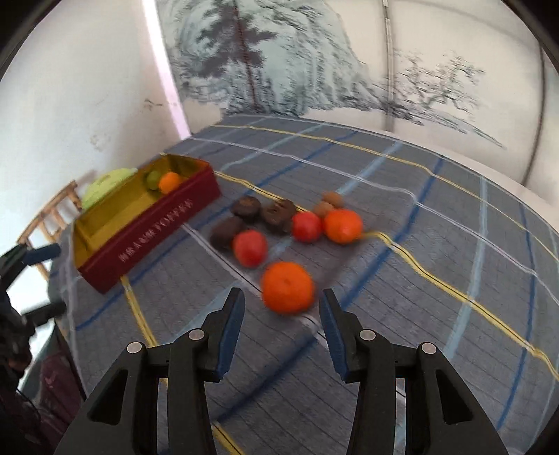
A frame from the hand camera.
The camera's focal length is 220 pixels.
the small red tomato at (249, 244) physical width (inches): 1.3
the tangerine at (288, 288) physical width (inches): 1.6
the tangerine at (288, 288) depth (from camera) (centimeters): 15.2
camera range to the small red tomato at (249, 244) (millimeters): 195
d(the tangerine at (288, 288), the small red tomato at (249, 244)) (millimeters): 63
